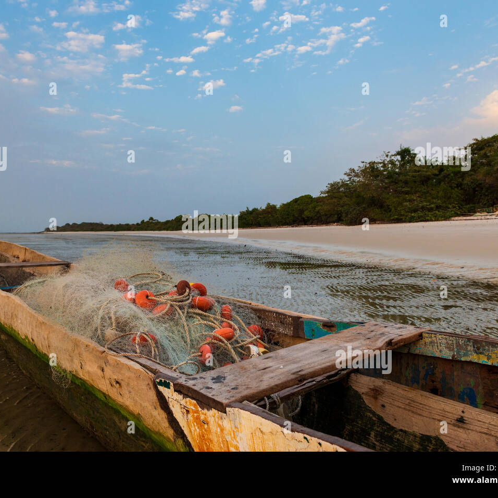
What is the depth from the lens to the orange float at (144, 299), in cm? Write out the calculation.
Edges: (134, 299), (156, 299)
True size across the line of sight ~ 24.5 cm
Apparent size = 156 - 134 = 22 px
Focal length ~ 360 px
Depth = focal length * true size / apparent size = 360 * 24.5 / 22 = 400.9 cm
